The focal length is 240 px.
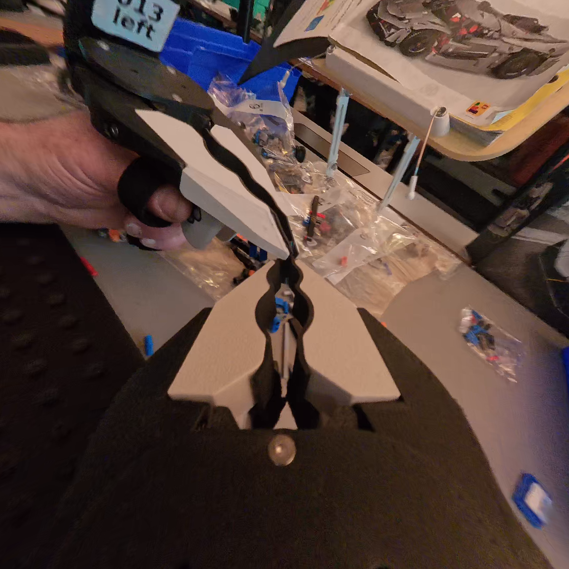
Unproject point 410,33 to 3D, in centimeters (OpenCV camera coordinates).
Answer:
(15.5, -31.0, 29.5)

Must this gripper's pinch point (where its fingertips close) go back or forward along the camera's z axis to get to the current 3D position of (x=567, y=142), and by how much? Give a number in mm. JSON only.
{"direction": "forward", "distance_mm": 709}

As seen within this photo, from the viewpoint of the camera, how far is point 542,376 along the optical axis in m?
0.308

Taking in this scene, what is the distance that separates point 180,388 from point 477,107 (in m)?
0.375

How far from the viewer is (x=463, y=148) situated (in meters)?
0.268

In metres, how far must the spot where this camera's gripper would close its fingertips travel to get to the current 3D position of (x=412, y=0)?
0.405

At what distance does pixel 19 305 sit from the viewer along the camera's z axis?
16.4cm

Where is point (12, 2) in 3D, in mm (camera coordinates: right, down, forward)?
(-500, -520, 439)

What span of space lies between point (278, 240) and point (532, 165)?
136.5 cm

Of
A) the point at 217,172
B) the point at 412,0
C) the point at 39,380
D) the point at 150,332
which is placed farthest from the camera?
the point at 412,0

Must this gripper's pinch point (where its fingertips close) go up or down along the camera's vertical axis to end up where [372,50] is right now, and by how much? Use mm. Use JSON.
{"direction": "up", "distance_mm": 287}

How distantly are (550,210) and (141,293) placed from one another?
1.784 ft

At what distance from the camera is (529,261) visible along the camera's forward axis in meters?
0.383

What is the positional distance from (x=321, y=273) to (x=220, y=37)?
2.290ft

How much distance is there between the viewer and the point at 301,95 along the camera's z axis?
235.8 centimetres

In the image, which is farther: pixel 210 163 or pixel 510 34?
pixel 510 34

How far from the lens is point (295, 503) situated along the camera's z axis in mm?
42

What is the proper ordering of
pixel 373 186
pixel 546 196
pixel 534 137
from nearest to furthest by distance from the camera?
pixel 546 196
pixel 373 186
pixel 534 137

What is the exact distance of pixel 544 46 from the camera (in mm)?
246

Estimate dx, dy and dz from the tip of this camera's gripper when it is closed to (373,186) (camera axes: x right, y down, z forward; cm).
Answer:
(20.3, -20.9, 39.2)

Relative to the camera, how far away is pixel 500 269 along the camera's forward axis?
413mm

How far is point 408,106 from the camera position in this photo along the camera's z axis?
284mm

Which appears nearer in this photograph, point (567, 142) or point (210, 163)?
point (210, 163)

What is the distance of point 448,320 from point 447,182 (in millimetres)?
1130

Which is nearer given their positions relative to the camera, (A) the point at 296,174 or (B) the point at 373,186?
(A) the point at 296,174

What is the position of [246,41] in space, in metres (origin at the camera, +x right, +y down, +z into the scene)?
(-0.142, -0.915, 0.900)

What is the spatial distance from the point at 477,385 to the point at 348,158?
0.556 m
